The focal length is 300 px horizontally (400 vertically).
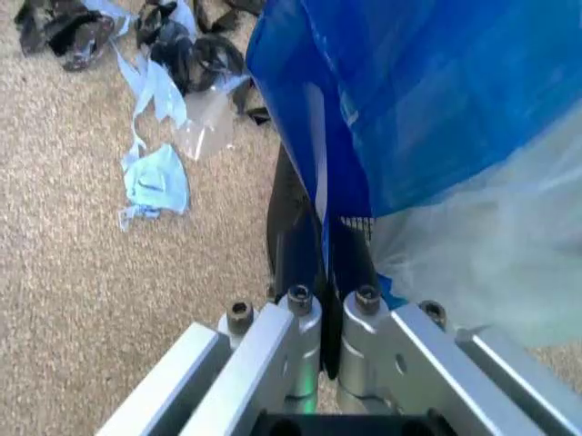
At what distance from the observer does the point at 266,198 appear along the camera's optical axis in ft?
1.02

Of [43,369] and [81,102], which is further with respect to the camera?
[81,102]

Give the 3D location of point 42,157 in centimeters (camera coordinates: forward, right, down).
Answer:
(26.5, -22.4, -4.2)

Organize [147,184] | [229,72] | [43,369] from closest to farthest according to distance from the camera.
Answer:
[43,369] → [147,184] → [229,72]

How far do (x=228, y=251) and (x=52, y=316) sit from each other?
0.463ft

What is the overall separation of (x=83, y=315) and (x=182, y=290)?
7.5 cm

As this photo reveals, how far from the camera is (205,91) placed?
0.33 metres

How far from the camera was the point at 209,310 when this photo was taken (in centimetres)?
25.9

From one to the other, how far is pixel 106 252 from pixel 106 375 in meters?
0.08

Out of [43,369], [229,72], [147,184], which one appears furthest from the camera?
[229,72]

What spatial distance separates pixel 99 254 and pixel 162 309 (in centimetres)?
6.5

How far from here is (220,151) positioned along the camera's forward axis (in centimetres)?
31.6

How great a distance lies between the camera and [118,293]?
0.24 m

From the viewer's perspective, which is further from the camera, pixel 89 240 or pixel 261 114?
pixel 261 114

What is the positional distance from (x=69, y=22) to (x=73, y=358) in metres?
0.26

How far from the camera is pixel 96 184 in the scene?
270mm

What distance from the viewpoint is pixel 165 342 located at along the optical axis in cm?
24.1

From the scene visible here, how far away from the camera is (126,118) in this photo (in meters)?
0.30

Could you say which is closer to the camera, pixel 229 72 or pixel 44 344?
pixel 44 344

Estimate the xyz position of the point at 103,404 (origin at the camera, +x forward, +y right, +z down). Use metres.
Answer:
(0.216, -0.138, 0.102)

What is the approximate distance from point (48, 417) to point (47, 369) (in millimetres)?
25

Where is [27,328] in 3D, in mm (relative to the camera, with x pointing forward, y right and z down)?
(220, -197, 61)

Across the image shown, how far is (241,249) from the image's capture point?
286 millimetres
